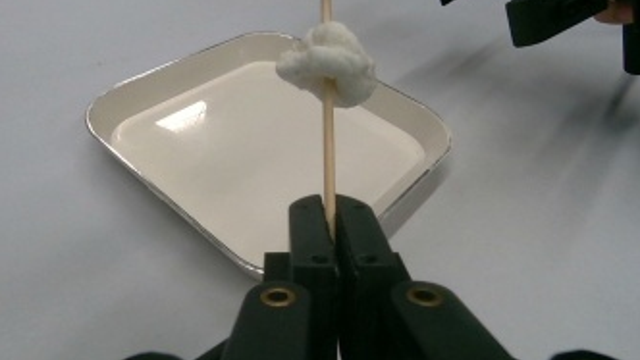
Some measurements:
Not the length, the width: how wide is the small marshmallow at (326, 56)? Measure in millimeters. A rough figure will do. 26 millimeters.
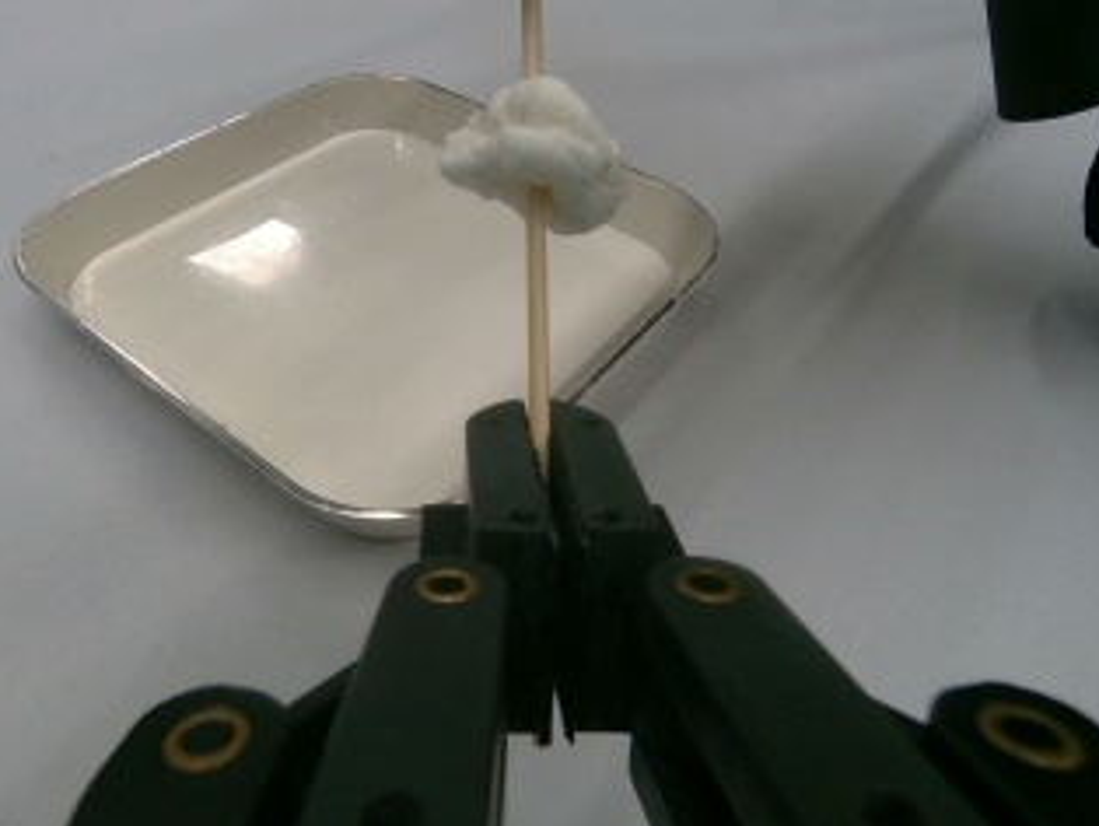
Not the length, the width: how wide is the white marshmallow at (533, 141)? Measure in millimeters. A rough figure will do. 21 millimeters.
